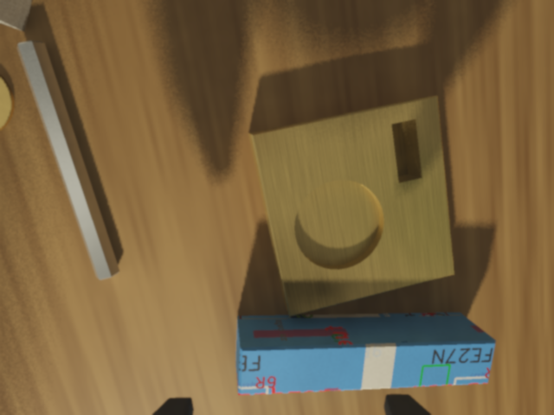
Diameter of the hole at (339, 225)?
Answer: ~0.032 m.
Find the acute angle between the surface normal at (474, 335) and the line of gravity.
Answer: ~90 degrees.
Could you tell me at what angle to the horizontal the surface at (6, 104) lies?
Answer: ~2 degrees.
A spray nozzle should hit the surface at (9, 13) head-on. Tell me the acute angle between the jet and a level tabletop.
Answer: ~0 degrees.
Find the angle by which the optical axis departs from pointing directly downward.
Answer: ~15 degrees.
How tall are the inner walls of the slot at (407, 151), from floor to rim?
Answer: ~0.010 m.
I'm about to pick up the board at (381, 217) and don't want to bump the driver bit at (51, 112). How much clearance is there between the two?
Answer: ~0.053 m.
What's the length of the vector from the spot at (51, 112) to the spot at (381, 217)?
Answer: ~0.110 m.
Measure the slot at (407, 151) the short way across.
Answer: ~0.009 m.
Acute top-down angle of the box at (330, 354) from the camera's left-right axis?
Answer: ~3 degrees.
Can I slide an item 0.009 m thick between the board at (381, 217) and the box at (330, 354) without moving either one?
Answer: Nope.
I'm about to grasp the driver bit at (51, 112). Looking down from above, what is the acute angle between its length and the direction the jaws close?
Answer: ~79 degrees.
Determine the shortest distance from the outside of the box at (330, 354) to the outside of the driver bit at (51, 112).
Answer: ~0.045 m.
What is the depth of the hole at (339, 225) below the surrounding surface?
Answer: ~0.004 m.
